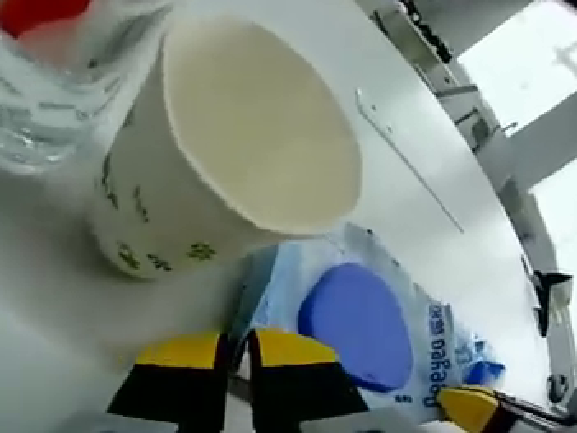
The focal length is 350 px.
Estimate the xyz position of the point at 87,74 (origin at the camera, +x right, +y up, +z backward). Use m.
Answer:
(-0.047, 0.033, -0.067)

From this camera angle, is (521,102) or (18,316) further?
(521,102)

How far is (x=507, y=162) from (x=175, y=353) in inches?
70.83

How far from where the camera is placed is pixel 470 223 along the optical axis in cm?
58.2

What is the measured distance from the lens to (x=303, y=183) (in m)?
0.11

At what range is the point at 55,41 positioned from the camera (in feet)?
0.17

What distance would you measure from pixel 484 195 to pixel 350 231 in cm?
85.2

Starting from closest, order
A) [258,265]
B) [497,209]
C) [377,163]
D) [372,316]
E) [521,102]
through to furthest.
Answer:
[258,265] → [372,316] → [377,163] → [497,209] → [521,102]

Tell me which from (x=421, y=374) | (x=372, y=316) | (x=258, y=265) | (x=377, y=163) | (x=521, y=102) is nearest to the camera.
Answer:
(x=258, y=265)

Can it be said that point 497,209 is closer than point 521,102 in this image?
Yes

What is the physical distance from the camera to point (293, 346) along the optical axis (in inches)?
4.01

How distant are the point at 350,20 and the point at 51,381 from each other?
2.278ft

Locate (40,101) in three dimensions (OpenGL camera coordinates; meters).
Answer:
(-0.063, 0.028, -0.068)

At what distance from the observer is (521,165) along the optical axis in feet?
8.53

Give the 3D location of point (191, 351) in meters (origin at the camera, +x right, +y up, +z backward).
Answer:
(-0.027, -0.040, -0.094)

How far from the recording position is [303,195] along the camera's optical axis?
10.4 centimetres

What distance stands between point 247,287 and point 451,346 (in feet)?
0.63

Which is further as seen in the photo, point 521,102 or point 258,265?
point 521,102

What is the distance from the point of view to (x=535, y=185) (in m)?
2.42

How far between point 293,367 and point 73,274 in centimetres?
8.1

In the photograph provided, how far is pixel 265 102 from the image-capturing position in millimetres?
112

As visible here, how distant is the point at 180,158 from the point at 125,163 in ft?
0.09

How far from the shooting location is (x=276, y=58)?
10.5 cm
